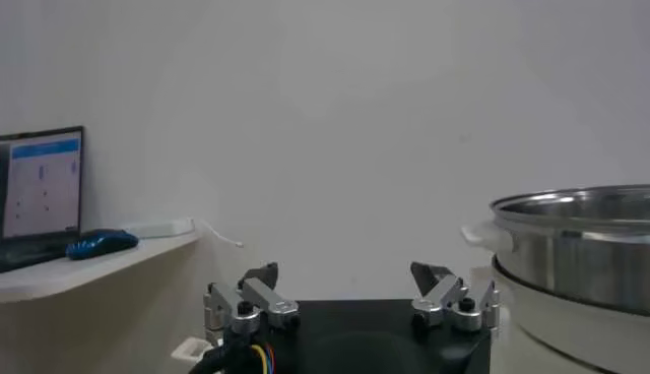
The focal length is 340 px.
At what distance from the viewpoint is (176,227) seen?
0.64 m

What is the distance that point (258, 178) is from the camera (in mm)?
687

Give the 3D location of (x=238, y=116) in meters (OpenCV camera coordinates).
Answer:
(-0.180, -0.157, 0.692)

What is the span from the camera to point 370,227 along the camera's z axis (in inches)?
25.92

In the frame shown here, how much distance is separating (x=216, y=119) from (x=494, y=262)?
0.57m

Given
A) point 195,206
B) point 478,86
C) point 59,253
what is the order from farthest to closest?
1. point 195,206
2. point 478,86
3. point 59,253

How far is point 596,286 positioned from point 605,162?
0.46m

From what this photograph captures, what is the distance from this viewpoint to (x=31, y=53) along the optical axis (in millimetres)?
756

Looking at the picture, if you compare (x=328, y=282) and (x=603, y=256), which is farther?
(x=328, y=282)

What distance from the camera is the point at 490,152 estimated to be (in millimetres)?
626

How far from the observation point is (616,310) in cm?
25.8

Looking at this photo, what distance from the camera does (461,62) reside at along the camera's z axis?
0.63 m

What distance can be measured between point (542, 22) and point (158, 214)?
845 mm

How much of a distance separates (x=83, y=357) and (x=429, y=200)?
0.84 meters

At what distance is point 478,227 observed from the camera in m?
0.38

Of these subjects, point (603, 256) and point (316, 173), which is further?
point (316, 173)

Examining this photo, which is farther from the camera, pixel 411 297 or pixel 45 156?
pixel 45 156

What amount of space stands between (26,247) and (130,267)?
182 millimetres

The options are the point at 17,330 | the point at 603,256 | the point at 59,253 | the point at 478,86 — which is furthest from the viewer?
the point at 17,330

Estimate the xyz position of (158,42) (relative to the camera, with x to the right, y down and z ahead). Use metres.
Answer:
(-0.357, -0.322, 0.714)

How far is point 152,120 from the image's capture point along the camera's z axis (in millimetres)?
718

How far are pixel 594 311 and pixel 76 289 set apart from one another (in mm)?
926

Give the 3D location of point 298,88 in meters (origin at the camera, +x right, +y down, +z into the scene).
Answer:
(-0.054, -0.208, 0.674)
